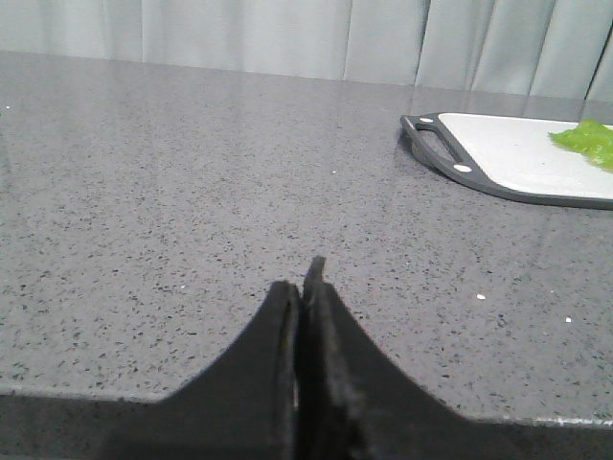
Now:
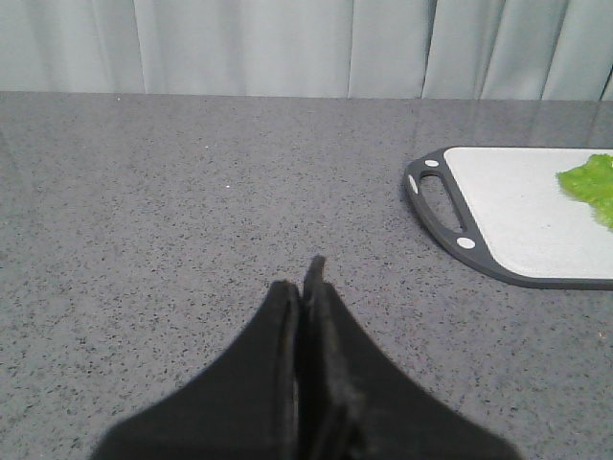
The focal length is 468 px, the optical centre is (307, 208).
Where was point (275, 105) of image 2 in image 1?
[271, 80]
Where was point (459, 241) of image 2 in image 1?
[455, 166]
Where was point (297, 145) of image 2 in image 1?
[293, 104]
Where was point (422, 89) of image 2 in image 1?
[415, 78]
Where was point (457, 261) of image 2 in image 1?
[453, 182]
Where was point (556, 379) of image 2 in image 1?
[559, 262]
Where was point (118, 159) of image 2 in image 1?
[111, 99]
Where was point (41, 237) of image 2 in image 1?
[25, 139]
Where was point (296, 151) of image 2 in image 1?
[291, 108]
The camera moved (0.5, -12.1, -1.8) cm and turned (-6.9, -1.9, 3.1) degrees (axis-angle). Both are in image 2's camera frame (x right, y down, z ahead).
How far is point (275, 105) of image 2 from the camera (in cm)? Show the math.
In image 1: (271, 80)
Lens distortion: small
Without the rotation = (271, 80) rotated by (6.9, 1.9, -3.1) degrees = (277, 19)
Disparity in y = 19 - 105 = -86 px
Pixels from centre = 19 - 208 = -189 px
Depth = (focal length * move down - pixels from centre * move ahead) / disparity = (468 * (-12.1) - (-189) * (-1.8)) / (-86) = (-5662.8 - 340.2) / (-86) = -6003 / (-86) = 69.8 cm
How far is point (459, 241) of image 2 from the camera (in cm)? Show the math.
In image 1: (455, 166)
Lens distortion: small
Without the rotation = (455, 166) rotated by (6.9, 1.9, -3.1) degrees = (471, 99)
Disparity in y = 99 - 241 = -142 px
Pixels from centre = 99 - 208 = -109 px
Depth = (focal length * move down - pixels from centre * move ahead) / disparity = (468 * (-12.1) - (-109) * (-1.8)) / (-142) = (-5662.8 - 196.2) / (-142) = -5859 / (-142) = 41.3 cm
